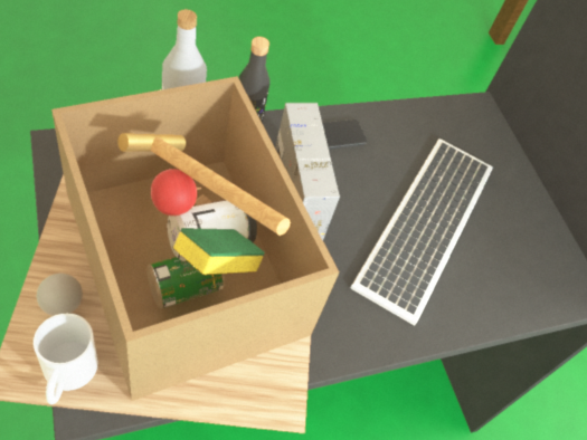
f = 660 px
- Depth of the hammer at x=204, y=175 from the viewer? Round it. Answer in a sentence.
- The camera sees the hammer at x=204, y=175 at a depth of 96 centimeters.
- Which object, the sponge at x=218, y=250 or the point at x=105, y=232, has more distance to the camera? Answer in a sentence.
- In this photo, of the sponge at x=218, y=250 and the point at x=105, y=232, the more distant one is the point at x=105, y=232.
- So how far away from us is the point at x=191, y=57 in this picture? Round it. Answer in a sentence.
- The point at x=191, y=57 has a depth from the camera of 112 centimeters.
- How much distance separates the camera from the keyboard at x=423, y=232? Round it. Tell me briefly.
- The camera depth at the keyboard at x=423, y=232 is 126 centimeters.
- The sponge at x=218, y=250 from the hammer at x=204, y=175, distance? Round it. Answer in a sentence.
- The Euclidean distance from the sponge at x=218, y=250 to the hammer at x=204, y=175 measures 11 centimeters.
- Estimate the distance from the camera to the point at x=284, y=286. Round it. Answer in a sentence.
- The photo places the point at x=284, y=286 at a depth of 91 centimeters.
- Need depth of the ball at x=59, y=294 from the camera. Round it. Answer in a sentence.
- Seen from the camera, the ball at x=59, y=294 lies at a depth of 102 centimeters.
